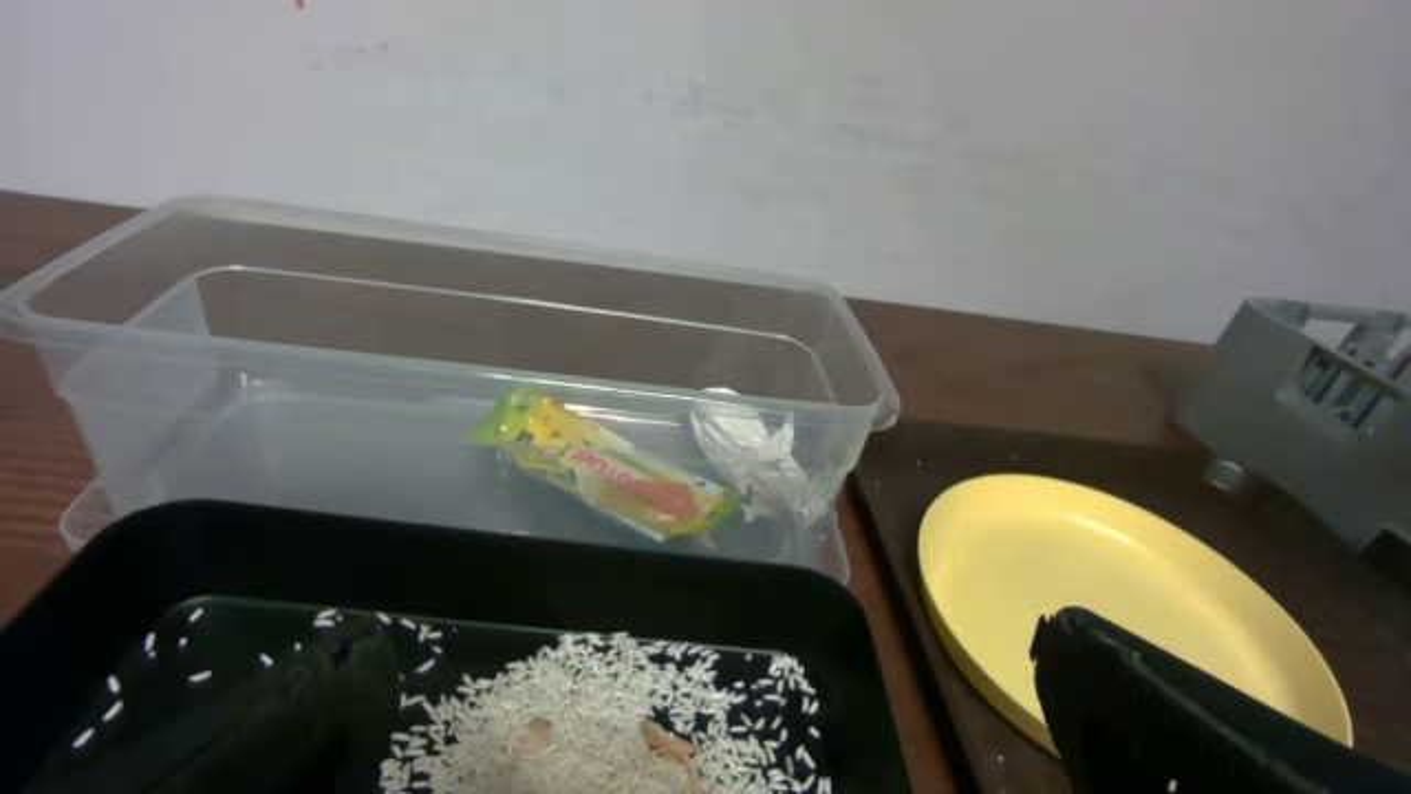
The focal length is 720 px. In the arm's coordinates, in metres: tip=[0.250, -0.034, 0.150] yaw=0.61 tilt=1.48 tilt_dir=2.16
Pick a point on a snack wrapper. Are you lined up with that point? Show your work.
Snack wrapper: pixel (561, 448)
Spot straight below the gripper: below the image
Offset right in the image: about -0.039 m
Offset up in the image: about 0.155 m
Image right, in the arm's axes = (cos(yaw), sin(yaw)) = (cos(0.61), sin(0.61)) = (0.820, 0.573)
Image up, in the arm's axes = (-sin(yaw), cos(yaw)) = (-0.573, 0.820)
Move = offset right * image right + offset up * image up = -0.039 * (0.820, 0.573) + 0.155 * (-0.573, 0.820) = (-0.121, 0.105) m
Target = tip + move = (0.250, -0.034) + (-0.121, 0.105) = (0.129, 0.071) m
Length of the move = sqrt((-0.121)^2 + 0.105^2) = 0.160 m
Lined up (within 0.02 m)? 0.160 >= 0.02, so no
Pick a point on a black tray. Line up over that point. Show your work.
Black tray: pixel (188, 554)
Spot straight below the gripper: below the image
Offset right in the image: about -0.164 m
Offset up in the image: about 0.125 m
Image right, in the arm's axes = (cos(yaw), sin(yaw)) = (cos(0.61), sin(0.61)) = (0.820, 0.573)
Image up, in the arm's axes = (-sin(yaw), cos(yaw)) = (-0.573, 0.820)
Move = offset right * image right + offset up * image up = -0.164 * (0.820, 0.573) + 0.125 * (-0.573, 0.820) = (-0.206, 0.009) m
Target = tip + move = (0.250, -0.034) + (-0.206, 0.009) = (0.044, -0.025) m
Length of the move = sqrt((-0.206)^2 + 0.009^2) = 0.206 m
Lined up before moving (within 0.02 m)? 0.206 >= 0.02, so no
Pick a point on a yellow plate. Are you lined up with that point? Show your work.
Yellow plate: pixel (1037, 543)
Spot straight below the gripper: below the image
Offset right in the image: about 0.208 m
Offset up in the image: about 0.222 m
Image right, in the arm's axes = (cos(yaw), sin(yaw)) = (cos(0.61), sin(0.61)) = (0.820, 0.573)
Image up, in the arm's axes = (-sin(yaw), cos(yaw)) = (-0.573, 0.820)
Move = offset right * image right + offset up * image up = 0.208 * (0.820, 0.573) + 0.222 * (-0.573, 0.820) = (0.043, 0.301) m
Target = tip + move = (0.250, -0.034) + (0.043, 0.301) = (0.293, 0.267) m
Length of the move = sqrt(0.043^2 + 0.301^2) = 0.304 m
Lined up (within 0.02 m)? 0.304 >= 0.02, so no
